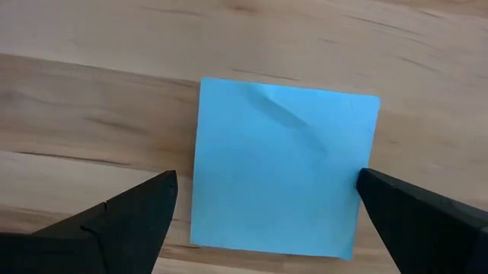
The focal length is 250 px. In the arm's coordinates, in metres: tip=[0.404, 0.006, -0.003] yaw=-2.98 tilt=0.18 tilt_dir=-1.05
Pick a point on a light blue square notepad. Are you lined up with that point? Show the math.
Light blue square notepad: at (285, 135)
Going straight down, the gripper lands at: (272, 180)
Offset right in the image ≈ 0.005 m
Offset up in the image ≈ 0.020 m
Image right, in the arm's axes = (cos(yaw), sin(yaw)) = (cos(-2.98), sin(-2.98)) = (-0.987, -0.161)
Image up, in the arm's axes = (-sin(yaw), cos(yaw)) = (0.161, -0.987)
Move = offset right * image right + offset up * image up = 0.005 * (-0.987, -0.161) + 0.020 * (0.161, -0.987) = (-0.002, -0.021) m
Goal = tip + move = (0.404, 0.006) + (-0.002, -0.021) = (0.402, -0.015) m
Length of the move = sqrt((-0.002)^2 + (-0.021)^2) = 0.021 m
Lined up (within 0.02 m)? 0.021 >= 0.02, so no
